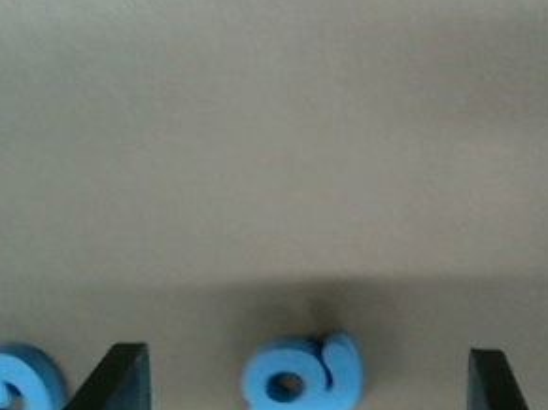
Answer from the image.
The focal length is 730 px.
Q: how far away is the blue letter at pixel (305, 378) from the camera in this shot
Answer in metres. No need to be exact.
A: The blue letter at pixel (305, 378) sits about 0.21 m away.
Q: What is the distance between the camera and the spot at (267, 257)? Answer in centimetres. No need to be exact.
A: Its depth is about 21 cm.
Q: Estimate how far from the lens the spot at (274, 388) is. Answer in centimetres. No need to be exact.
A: Roughly 22 cm.
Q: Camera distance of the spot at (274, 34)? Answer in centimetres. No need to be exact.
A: The depth is 20 cm.
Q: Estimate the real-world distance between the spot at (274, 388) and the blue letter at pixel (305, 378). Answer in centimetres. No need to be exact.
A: The distance is about 1 cm.
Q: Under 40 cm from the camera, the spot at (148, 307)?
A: Yes
